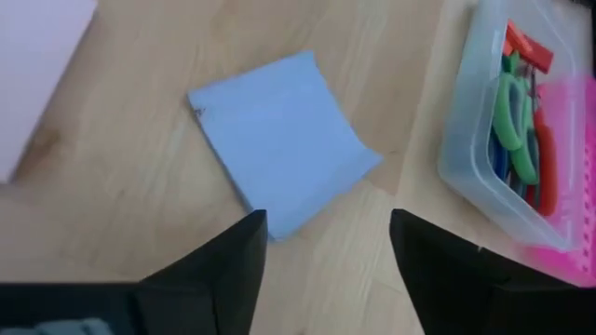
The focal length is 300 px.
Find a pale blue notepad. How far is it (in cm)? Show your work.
Location: (291, 150)
Edges: (242, 74), (327, 203)
Apparent span = sqrt((327 - 242)^2 + (203 - 74)^2) = 154 px
Physical span ≈ 7.5 cm
Distance = focal length * physical span / apparent span = 300 * 7.5 / 154 = 14.6 cm
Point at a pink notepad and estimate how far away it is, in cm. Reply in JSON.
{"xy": [44, 24], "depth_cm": 10.4}
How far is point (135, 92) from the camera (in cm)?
12.2
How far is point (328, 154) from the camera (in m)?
0.160
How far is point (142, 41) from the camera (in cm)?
12.7
